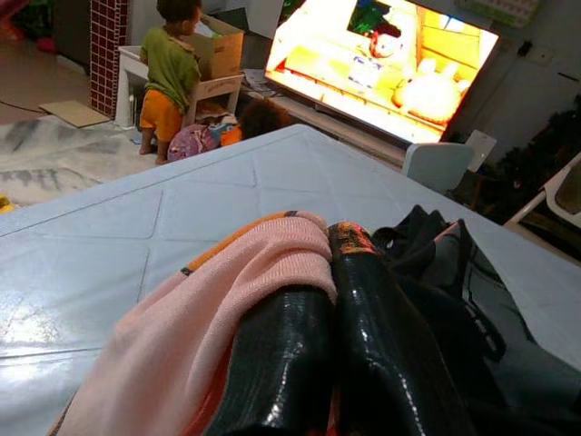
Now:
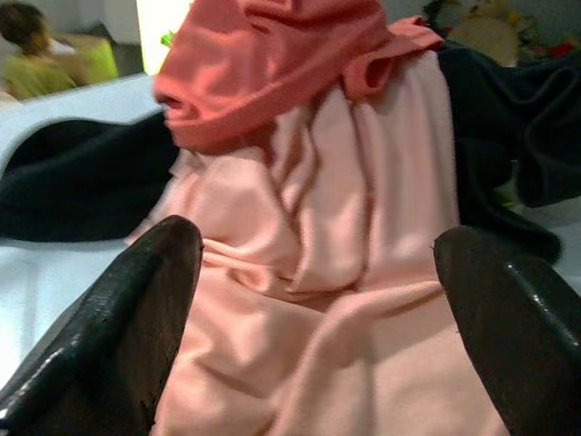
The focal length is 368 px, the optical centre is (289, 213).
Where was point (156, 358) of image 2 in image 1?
on the gripper
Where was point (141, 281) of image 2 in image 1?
on the gripper
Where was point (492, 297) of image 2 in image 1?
on the gripper
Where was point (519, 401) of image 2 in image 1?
on the gripper
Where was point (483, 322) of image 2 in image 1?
on the gripper
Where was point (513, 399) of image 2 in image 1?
on the gripper
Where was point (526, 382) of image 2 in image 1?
on the gripper
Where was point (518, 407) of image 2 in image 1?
on the gripper
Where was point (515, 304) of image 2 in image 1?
on the gripper
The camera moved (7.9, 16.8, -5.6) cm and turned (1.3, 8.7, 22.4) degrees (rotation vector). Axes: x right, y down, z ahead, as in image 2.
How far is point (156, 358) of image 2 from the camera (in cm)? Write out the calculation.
In image 1: it moves with the camera, so can't triangulate
Depth by eye ≈ 7.3 cm
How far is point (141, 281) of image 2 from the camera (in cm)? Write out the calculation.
In image 1: it moves with the camera, so can't triangulate
Depth by eye ≈ 6.7 cm
